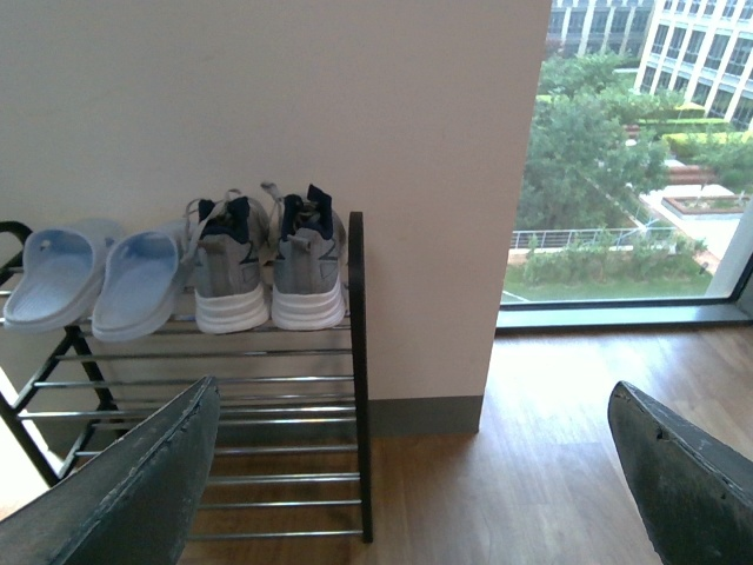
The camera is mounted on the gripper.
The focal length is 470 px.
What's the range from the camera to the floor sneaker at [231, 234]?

50.6 cm.

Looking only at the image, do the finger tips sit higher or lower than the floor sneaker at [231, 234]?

The finger tips are lower in the image.

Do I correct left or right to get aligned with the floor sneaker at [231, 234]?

Left, that's it.

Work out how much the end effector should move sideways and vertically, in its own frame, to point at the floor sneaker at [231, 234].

Shift 16.7 cm to the left and 13.4 cm down.

